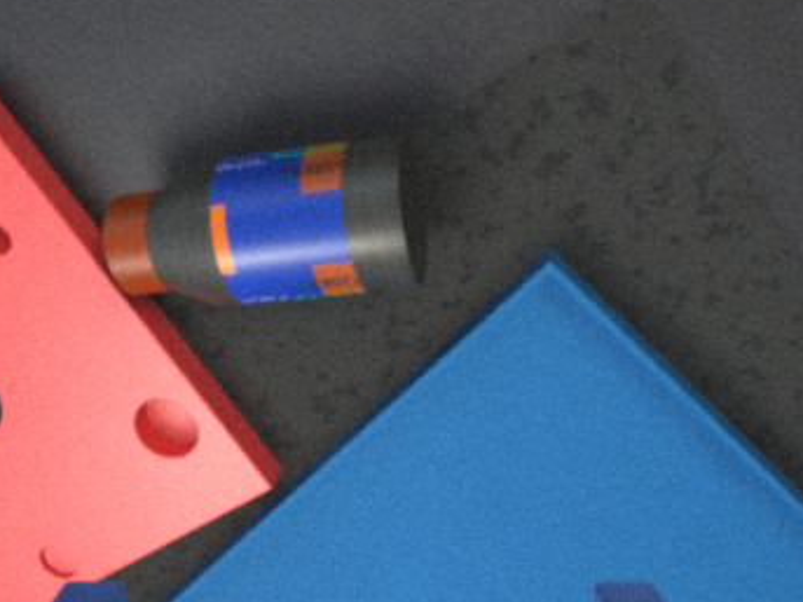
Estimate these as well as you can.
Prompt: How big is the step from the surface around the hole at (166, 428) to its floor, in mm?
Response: 11

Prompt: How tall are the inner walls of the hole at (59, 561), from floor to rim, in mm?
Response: 3

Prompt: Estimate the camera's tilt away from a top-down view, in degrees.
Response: 22

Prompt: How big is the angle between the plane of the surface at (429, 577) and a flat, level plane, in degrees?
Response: 0

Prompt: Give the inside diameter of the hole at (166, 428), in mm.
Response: 23

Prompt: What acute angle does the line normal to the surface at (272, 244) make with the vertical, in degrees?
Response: 2

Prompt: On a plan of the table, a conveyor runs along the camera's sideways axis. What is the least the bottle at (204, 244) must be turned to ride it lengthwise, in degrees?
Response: 9

